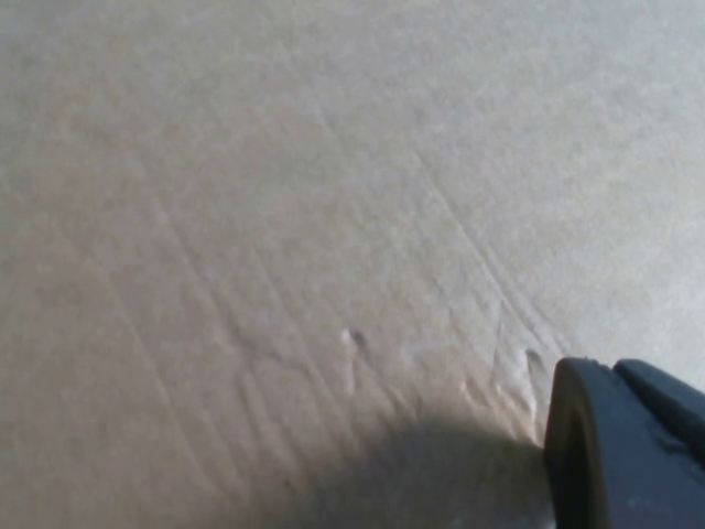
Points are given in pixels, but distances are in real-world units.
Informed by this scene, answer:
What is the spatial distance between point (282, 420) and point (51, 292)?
33mm

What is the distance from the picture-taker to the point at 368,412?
0.092 m

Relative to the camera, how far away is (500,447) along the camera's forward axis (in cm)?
9.7

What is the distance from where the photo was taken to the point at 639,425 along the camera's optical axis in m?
0.084

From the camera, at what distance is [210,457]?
0.081 m

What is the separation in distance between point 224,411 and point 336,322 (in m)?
0.021

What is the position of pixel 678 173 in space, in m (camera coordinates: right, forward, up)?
(0.066, 0.138, 0.020)

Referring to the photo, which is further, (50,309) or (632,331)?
(632,331)

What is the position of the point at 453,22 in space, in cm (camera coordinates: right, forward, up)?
(2.0, 13.6, 5.0)

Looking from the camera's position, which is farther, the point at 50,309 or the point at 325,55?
the point at 325,55

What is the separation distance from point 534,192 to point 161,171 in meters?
0.066

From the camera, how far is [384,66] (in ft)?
0.404

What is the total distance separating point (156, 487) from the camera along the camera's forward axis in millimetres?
78

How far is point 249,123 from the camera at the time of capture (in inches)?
4.19

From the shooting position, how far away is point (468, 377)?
3.93 inches

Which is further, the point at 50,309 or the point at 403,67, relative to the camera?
the point at 403,67

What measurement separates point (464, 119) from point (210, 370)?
0.068 m

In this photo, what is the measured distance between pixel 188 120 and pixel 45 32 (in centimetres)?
2.5

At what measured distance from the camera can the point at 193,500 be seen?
0.078 meters

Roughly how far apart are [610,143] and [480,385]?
6.5 centimetres

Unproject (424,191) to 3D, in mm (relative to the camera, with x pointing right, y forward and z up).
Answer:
(12, 113, 14)
